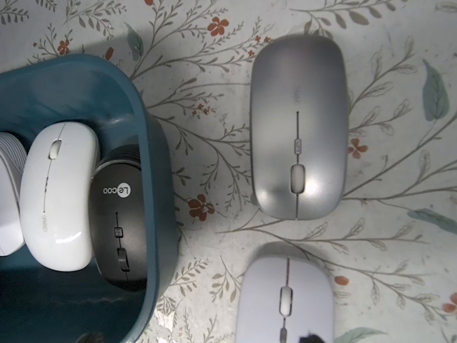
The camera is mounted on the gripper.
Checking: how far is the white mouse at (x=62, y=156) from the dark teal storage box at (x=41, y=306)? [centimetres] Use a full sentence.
The white mouse at (x=62, y=156) and the dark teal storage box at (x=41, y=306) are 12.0 cm apart.
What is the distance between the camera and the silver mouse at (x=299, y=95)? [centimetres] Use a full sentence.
The estimated depth of the silver mouse at (x=299, y=95) from the camera is 15.8 cm.
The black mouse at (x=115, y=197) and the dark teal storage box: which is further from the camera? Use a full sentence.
Comparing the dark teal storage box and the black mouse at (x=115, y=197), the more distant object is the dark teal storage box.
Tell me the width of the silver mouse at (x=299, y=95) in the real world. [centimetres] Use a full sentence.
The real width of the silver mouse at (x=299, y=95) is roughly 5.5 cm.
